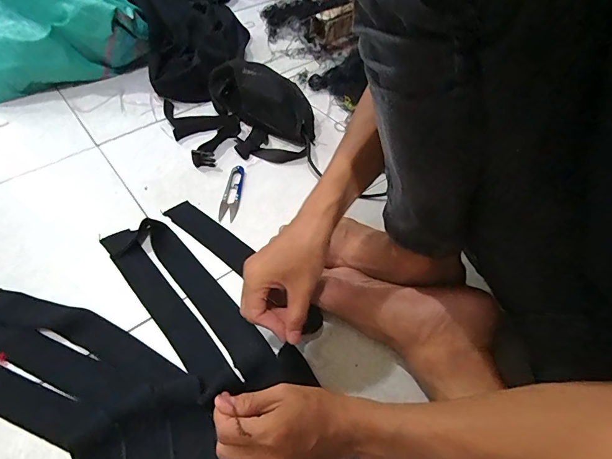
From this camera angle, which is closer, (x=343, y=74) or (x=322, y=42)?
(x=343, y=74)

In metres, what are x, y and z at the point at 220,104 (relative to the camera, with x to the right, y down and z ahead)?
(-0.165, -0.239, 0.714)

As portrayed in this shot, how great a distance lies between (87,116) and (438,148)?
28.80 inches

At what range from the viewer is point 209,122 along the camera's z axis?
728 mm

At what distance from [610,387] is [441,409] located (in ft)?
0.364

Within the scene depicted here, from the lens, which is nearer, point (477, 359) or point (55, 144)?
point (477, 359)

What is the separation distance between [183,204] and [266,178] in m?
0.141

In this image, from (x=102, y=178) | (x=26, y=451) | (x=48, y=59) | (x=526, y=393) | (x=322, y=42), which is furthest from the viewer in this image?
(x=322, y=42)

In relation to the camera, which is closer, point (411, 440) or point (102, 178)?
point (411, 440)

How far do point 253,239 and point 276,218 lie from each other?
2.02 inches

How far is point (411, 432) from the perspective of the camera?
0.313m

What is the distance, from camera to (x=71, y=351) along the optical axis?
1.398ft

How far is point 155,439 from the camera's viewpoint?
14.18 inches

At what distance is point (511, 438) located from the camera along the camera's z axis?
0.274m

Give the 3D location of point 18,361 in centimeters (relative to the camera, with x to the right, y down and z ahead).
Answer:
(-33.4, 15.4, 41.4)

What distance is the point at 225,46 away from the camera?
854mm

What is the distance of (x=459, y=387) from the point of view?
14.71 inches

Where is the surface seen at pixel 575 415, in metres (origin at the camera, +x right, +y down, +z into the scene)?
(0.174, 0.121, 0.263)

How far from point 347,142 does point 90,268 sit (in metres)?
0.384

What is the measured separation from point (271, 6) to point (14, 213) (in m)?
0.878

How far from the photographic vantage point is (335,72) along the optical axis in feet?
2.672

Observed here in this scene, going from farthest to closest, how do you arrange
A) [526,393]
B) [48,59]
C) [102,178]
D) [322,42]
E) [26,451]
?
[322,42]
[48,59]
[102,178]
[26,451]
[526,393]

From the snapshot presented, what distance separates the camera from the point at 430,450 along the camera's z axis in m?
0.304
